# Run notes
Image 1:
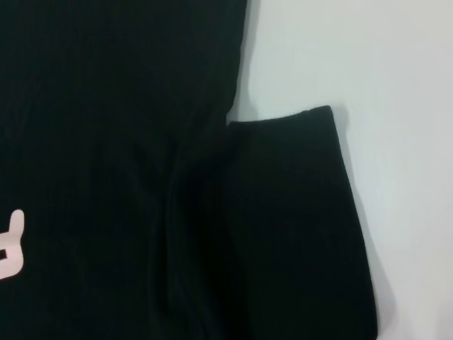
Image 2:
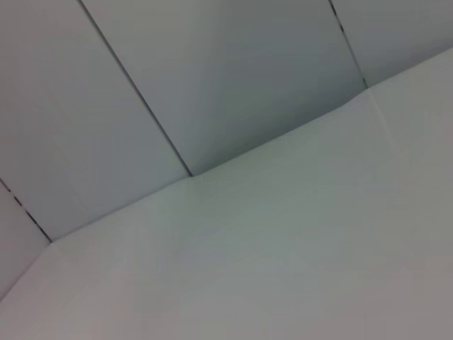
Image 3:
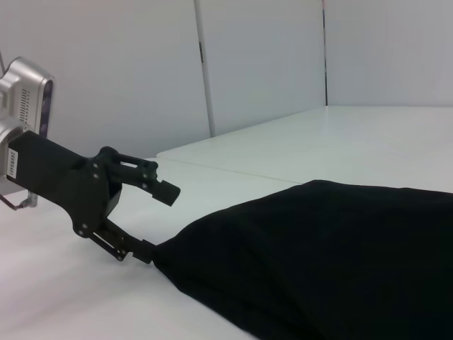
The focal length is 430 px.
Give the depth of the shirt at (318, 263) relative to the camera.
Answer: around 373 millimetres
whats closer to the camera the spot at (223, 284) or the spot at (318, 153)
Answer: the spot at (223, 284)
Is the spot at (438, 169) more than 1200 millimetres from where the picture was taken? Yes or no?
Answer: no
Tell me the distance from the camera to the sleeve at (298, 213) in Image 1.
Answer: around 237 millimetres
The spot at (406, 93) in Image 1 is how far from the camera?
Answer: around 238 millimetres
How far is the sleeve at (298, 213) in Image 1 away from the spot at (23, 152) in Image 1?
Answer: around 216 millimetres
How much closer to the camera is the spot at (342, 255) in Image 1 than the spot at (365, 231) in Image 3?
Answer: 196 millimetres
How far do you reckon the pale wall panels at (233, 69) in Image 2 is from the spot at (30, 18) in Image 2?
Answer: around 387 millimetres
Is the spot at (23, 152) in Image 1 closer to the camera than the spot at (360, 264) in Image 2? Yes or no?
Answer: yes
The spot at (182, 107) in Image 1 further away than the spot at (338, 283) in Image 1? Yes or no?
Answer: yes
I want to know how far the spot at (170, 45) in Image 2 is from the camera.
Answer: around 805 millimetres
